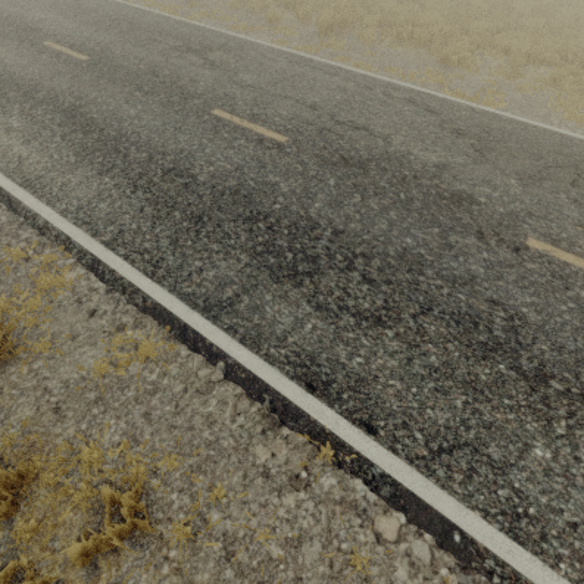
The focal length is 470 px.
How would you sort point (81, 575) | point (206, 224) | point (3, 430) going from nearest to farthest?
1. point (81, 575)
2. point (3, 430)
3. point (206, 224)

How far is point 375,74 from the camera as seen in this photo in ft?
33.1

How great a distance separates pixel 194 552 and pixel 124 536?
1.99 ft

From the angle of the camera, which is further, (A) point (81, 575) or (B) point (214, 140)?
(B) point (214, 140)

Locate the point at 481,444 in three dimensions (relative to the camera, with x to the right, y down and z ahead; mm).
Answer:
(1736, 1360, 4645)

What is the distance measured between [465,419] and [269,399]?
1.90 metres

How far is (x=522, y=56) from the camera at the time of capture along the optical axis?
1016cm

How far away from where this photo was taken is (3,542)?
421cm

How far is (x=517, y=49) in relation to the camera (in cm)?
1116

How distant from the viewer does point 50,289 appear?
5985 mm

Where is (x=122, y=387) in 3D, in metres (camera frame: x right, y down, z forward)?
(-1.80, 0.98, 5.13)

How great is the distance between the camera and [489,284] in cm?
583

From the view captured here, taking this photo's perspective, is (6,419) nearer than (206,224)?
Yes

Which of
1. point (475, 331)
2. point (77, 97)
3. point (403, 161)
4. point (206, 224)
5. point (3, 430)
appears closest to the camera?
point (3, 430)

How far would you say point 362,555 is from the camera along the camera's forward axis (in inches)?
159

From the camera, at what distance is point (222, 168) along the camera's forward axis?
24.1 feet

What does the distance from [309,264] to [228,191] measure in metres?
1.89

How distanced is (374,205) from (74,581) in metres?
5.35

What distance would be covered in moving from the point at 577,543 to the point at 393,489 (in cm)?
144

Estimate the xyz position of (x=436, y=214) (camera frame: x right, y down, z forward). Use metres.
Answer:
(2.04, -1.14, 6.67)

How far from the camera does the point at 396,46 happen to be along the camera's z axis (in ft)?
37.7

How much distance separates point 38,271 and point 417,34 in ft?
34.0

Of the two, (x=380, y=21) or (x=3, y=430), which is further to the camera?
(x=380, y=21)
